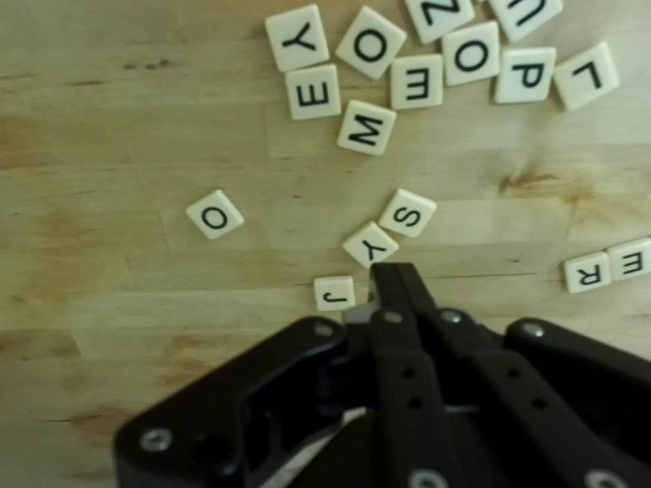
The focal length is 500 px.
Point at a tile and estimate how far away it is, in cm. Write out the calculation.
Position in the image: (373, 39)
Edges: (348, 29), (393, 58)
Apparent span = sqrt((393 - 348)**2 + (58 - 29)**2) = 54 px
Physical span ~ 1.9 cm
Depth = focal length * physical span / apparent span = 500 * 1.9 / 54 = 17.6 cm
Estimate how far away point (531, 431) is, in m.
0.080
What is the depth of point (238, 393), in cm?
9.7
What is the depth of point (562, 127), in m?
0.195
